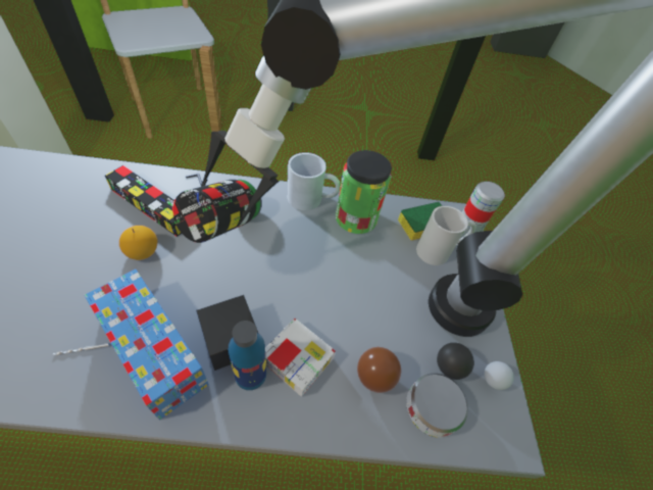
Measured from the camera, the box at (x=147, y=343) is 0.527m away.
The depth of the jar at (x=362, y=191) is 0.687m.
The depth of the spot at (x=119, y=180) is 0.755m.
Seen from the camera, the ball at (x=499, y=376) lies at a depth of 0.585m.
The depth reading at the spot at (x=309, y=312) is 0.662m.
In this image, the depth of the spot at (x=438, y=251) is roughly 0.723m.
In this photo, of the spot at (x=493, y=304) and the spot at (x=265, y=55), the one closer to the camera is the spot at (x=265, y=55).
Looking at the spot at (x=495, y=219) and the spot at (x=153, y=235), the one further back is the spot at (x=495, y=219).
